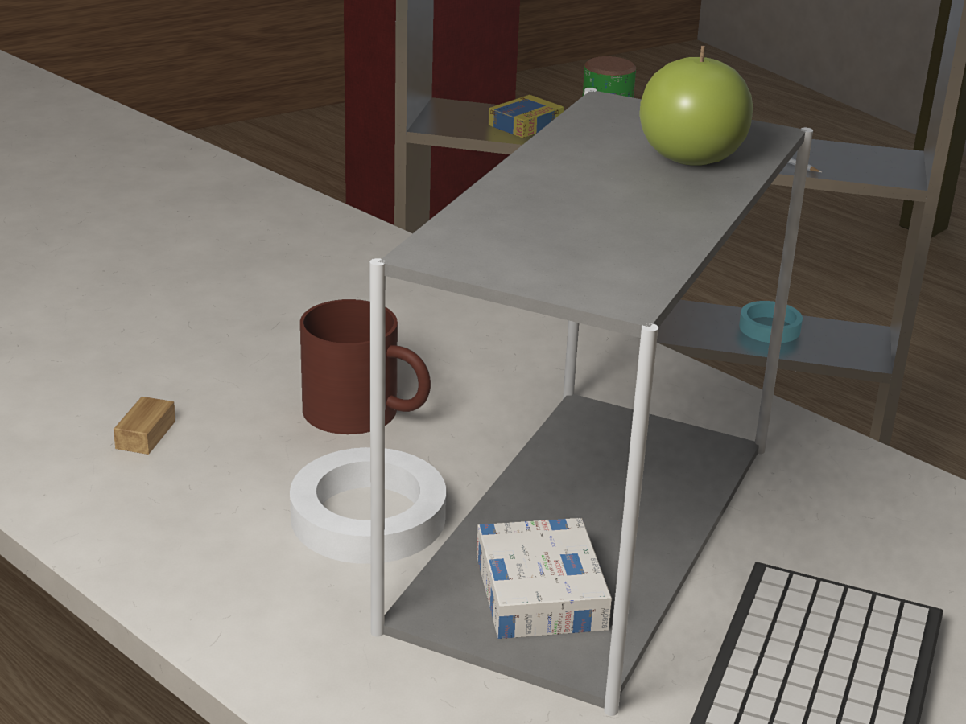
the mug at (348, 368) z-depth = 1189 millimeters
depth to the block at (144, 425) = 1184 millimeters
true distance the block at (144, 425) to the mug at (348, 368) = 165 millimeters
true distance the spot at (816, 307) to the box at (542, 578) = 2206 millimeters
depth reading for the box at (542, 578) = 1006 millimeters
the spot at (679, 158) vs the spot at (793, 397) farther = the spot at (793, 397)
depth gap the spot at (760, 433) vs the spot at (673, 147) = 215 millimeters
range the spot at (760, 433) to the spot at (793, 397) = 1614 millimeters
